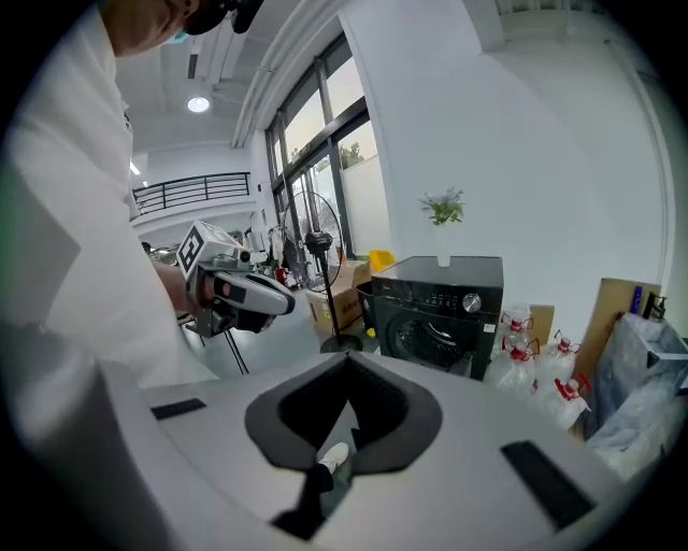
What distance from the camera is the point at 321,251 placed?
1239 mm

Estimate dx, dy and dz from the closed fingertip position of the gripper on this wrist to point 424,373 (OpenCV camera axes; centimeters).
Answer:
(4.7, -0.1, -3.4)

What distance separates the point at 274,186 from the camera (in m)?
3.384

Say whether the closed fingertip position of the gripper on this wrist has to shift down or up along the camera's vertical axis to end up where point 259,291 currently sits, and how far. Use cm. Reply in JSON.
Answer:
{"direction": "up", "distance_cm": 3.5}

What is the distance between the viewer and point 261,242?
4153 mm

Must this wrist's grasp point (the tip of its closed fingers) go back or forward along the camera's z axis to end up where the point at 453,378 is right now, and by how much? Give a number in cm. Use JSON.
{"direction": "back", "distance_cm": 4.1}

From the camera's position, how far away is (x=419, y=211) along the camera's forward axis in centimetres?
122.2

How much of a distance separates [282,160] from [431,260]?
141.08 inches

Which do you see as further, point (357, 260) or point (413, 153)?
point (357, 260)

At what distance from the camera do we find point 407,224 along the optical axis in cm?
133.0

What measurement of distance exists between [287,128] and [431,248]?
12.041ft

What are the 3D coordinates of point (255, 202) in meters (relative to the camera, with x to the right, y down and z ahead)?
(-2.489, -1.959, 3.885)

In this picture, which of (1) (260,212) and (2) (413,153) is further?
(1) (260,212)

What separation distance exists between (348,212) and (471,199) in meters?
1.557

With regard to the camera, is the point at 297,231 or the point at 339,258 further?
the point at 297,231

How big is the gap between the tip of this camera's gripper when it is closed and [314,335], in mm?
1864

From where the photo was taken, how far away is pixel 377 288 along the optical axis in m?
0.818

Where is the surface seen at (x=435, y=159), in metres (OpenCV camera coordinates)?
(0.671, -0.870, 0.992)

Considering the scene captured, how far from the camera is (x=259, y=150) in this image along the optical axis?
10.253 ft

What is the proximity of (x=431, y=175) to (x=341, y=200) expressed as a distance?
53.28 inches

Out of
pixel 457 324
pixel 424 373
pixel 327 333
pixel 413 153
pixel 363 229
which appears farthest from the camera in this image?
pixel 363 229

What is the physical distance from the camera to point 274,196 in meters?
3.557

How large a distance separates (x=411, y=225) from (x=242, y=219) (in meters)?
4.710

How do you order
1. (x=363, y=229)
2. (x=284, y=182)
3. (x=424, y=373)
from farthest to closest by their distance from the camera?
1. (x=284, y=182)
2. (x=363, y=229)
3. (x=424, y=373)

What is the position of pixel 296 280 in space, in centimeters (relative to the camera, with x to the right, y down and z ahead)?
(-104.8, 11.1, 327.9)

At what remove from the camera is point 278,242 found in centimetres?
324.8

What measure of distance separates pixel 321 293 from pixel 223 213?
376.6 centimetres
